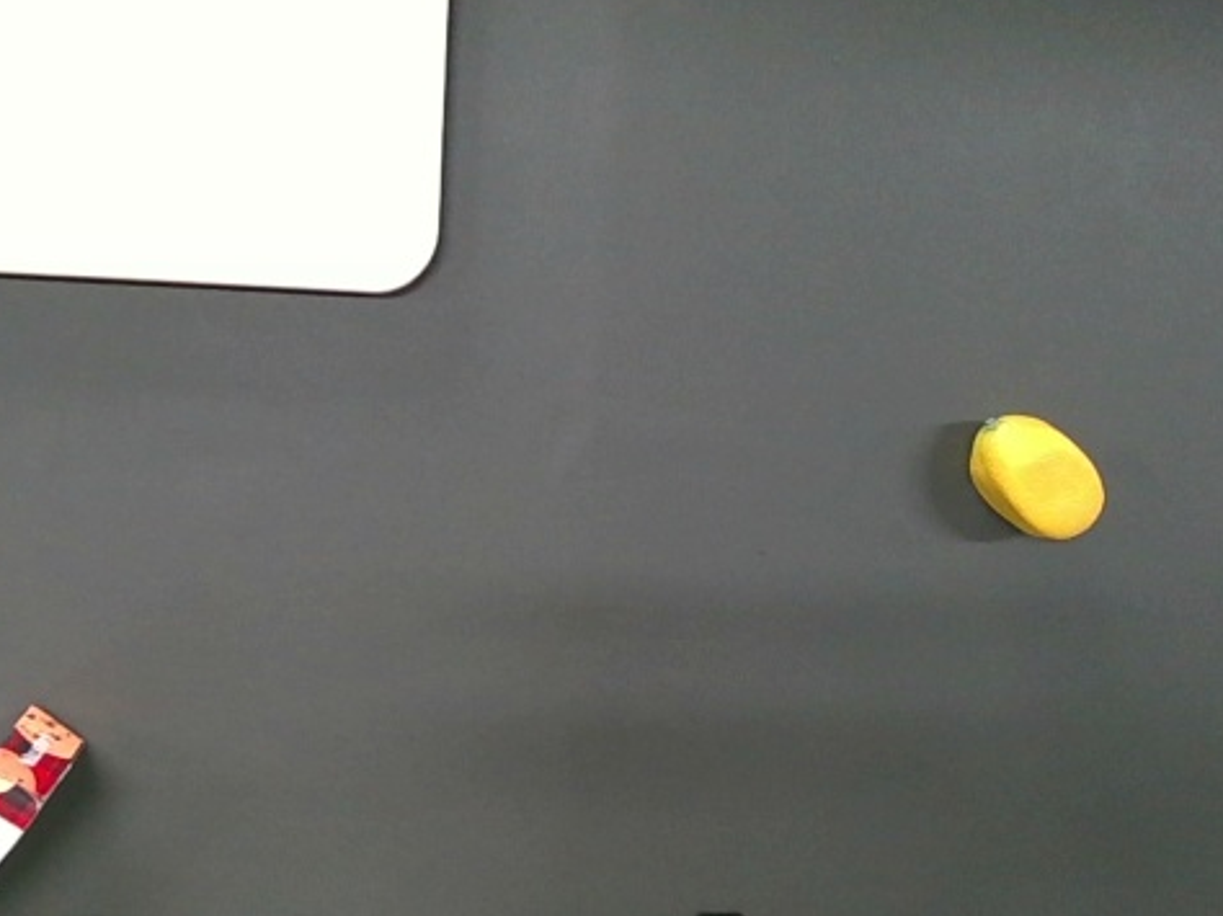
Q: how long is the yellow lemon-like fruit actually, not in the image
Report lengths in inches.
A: 3.3 inches
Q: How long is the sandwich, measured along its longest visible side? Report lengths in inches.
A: no sandwich visible
